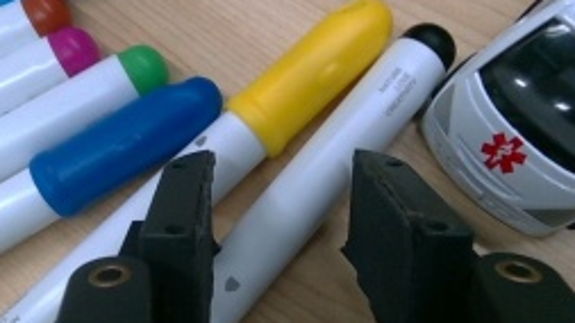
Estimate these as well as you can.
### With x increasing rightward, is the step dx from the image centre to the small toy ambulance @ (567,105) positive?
Yes.

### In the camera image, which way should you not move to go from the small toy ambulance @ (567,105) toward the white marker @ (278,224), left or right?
Right.

